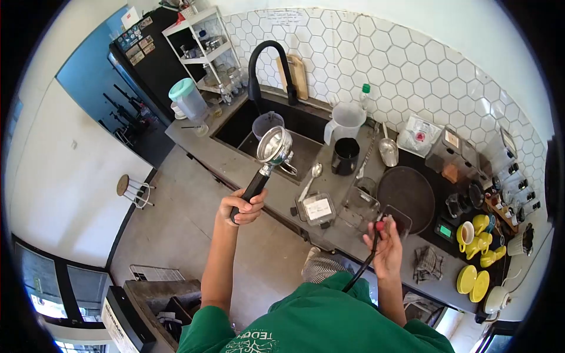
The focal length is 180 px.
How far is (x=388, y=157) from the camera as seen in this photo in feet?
2.153

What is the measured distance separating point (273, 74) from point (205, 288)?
39.56 inches

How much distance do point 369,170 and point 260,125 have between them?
58.4 cm

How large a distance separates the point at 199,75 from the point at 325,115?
0.919 m

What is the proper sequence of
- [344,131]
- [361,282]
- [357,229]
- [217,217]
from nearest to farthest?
[217,217], [361,282], [357,229], [344,131]

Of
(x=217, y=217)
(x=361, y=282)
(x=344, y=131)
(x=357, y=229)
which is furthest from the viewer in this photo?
(x=344, y=131)

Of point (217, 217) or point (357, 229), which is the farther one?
point (357, 229)

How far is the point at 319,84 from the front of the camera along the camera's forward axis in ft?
2.516

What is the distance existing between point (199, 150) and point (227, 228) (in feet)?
2.448

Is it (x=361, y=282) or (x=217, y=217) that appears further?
(x=361, y=282)

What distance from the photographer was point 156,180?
6.373 ft

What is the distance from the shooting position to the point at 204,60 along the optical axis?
74.9 centimetres

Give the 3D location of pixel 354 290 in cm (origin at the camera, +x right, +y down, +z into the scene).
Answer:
(20.5, 31.2, 41.5)

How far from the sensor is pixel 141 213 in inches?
70.32

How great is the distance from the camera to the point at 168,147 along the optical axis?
2379mm

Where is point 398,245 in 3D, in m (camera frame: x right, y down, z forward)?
(0.242, 0.134, 0.302)

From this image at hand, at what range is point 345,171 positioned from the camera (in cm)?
67.9

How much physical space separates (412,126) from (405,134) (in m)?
0.056

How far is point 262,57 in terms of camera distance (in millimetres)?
790

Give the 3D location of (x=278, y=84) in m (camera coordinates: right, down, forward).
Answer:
(-0.024, -0.559, 0.936)

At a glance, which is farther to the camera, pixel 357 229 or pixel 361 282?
pixel 357 229

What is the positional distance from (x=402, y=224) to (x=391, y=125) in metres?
0.487

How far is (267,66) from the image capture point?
33.22 inches
